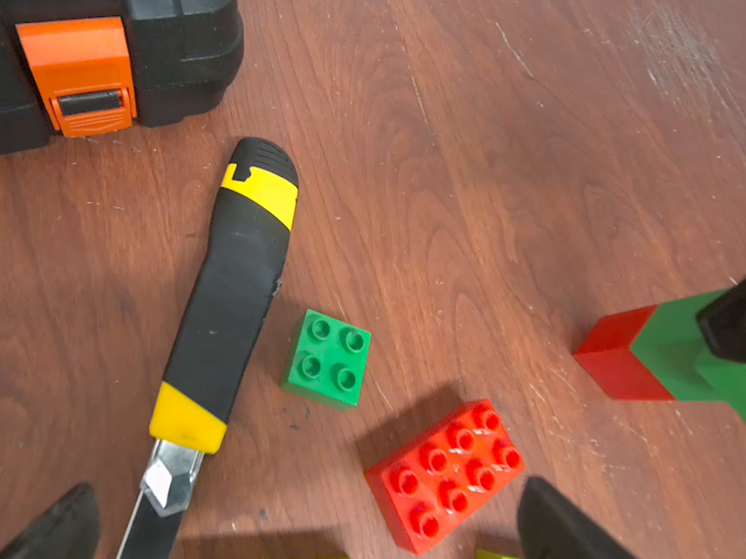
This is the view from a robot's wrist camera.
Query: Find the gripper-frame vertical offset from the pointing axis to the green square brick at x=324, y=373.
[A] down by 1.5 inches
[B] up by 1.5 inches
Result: [A]
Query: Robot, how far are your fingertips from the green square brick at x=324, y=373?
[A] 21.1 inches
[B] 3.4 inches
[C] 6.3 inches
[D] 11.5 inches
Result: [B]
